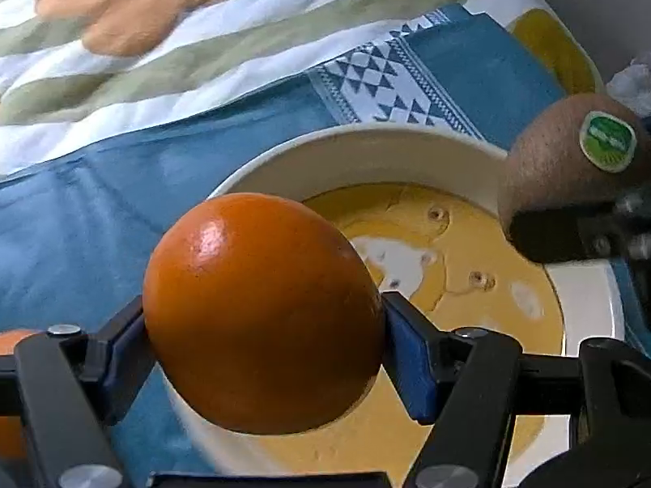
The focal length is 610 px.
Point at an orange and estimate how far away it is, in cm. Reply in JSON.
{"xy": [264, 314], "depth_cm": 11.2}
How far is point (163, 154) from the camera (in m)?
0.346
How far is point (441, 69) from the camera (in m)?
0.372
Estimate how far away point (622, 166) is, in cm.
15.4
